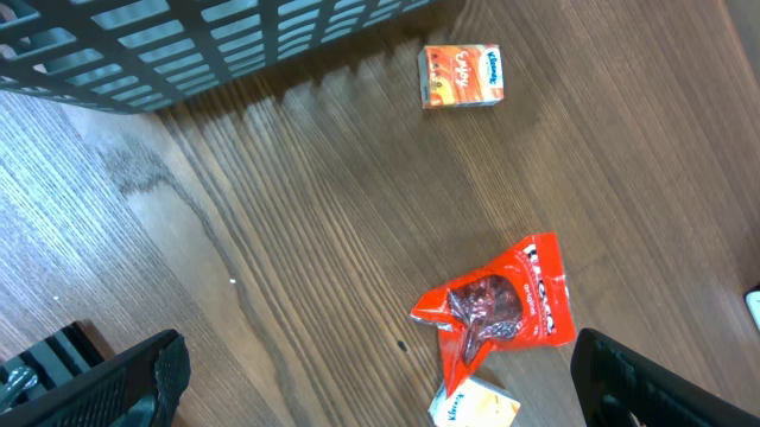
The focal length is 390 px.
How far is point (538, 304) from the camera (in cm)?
35.8
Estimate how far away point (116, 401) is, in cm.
7.2
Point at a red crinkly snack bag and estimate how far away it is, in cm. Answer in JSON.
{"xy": [500, 308], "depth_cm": 34.2}
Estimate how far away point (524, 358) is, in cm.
39.6
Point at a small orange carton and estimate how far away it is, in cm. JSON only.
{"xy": [460, 69], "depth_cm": 34.7}
